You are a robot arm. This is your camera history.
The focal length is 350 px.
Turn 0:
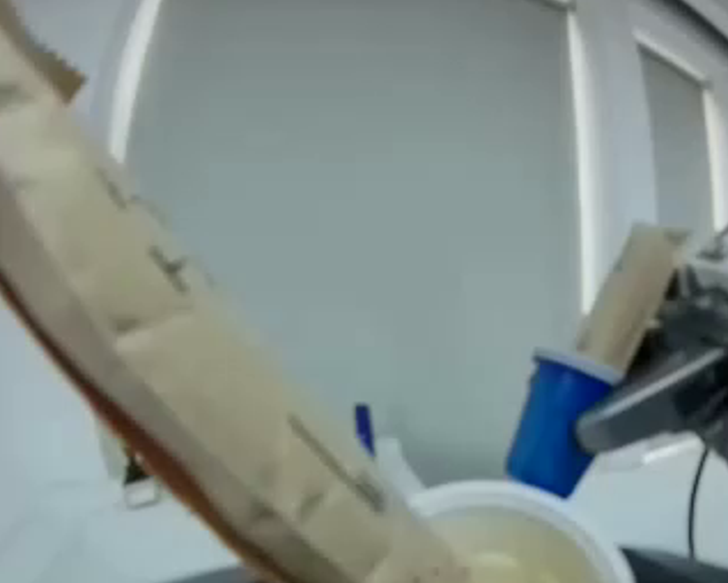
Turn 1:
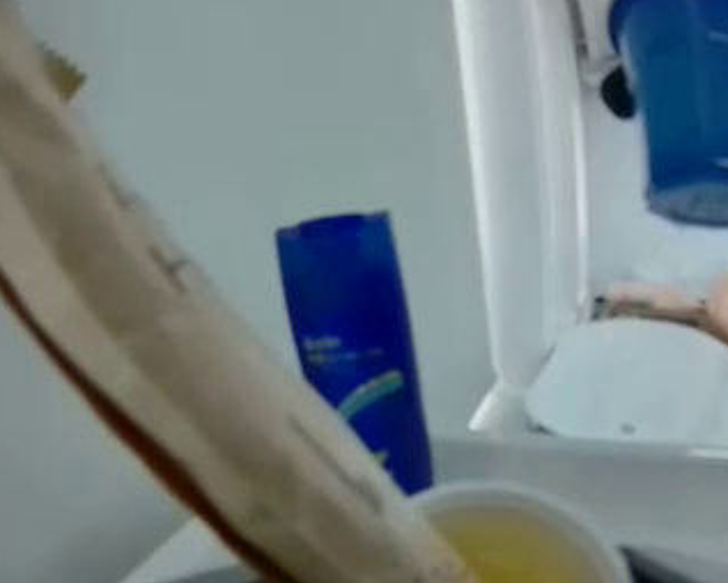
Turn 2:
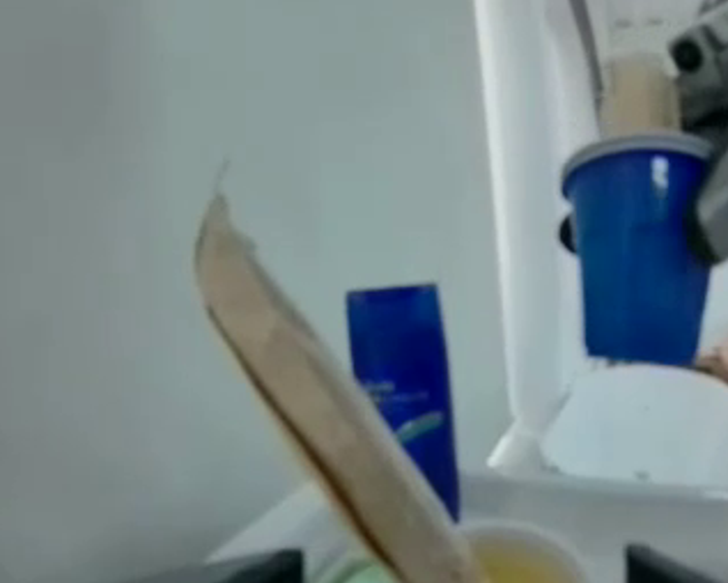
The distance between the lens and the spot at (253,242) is 14 in.
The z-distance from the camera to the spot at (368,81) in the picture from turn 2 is 21 in.
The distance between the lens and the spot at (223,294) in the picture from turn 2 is 3 in.
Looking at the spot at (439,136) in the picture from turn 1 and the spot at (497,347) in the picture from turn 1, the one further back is the spot at (497,347) in the picture from turn 1.
